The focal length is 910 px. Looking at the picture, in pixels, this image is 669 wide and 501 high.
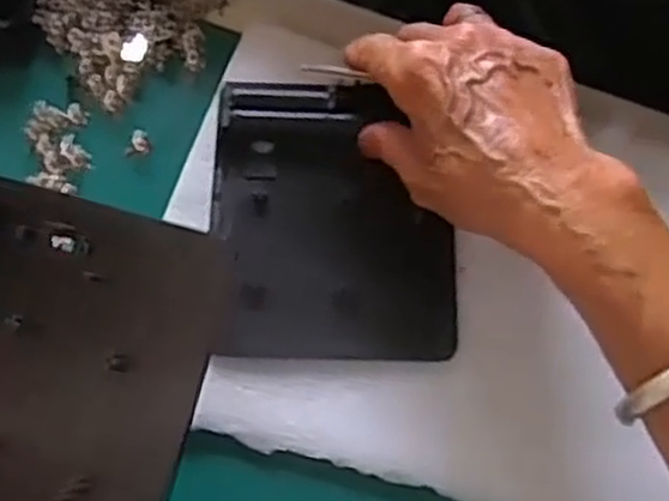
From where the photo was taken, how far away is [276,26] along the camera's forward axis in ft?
1.495

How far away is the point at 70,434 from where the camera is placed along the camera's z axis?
0.301 metres

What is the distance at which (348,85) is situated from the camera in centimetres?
43.1

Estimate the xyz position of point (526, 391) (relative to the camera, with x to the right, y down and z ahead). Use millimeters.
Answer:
(83, 61, 396)

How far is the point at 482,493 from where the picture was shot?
38.0 centimetres

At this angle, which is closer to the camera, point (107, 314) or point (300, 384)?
point (107, 314)

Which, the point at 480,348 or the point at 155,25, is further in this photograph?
the point at 155,25

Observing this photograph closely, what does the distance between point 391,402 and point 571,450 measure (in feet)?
0.257

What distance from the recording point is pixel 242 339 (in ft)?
1.314

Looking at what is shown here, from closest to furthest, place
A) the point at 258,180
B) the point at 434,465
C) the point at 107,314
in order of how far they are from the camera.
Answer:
1. the point at 107,314
2. the point at 434,465
3. the point at 258,180

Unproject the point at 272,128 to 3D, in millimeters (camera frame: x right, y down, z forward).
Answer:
(-29, -57, 425)

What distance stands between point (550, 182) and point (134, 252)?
5.81 inches

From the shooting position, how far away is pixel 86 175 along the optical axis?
434 mm

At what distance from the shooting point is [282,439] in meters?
0.384

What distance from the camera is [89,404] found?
0.984ft

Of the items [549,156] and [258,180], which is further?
[258,180]

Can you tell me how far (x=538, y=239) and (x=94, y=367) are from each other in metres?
0.159

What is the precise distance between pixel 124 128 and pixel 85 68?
36 millimetres

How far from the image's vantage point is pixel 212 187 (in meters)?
0.421

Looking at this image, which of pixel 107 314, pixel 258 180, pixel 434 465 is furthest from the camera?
pixel 258 180

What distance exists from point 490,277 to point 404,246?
0.042 meters

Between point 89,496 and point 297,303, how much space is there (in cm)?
14.0

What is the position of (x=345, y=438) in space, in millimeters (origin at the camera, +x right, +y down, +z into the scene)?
(5, 79, 386)
